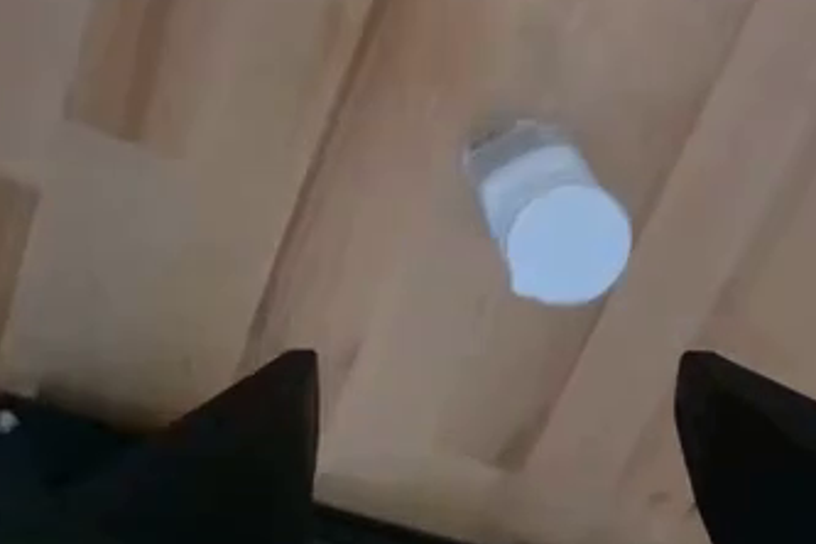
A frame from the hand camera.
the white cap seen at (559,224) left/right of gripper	Right.
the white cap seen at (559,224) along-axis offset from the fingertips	134 millimetres.
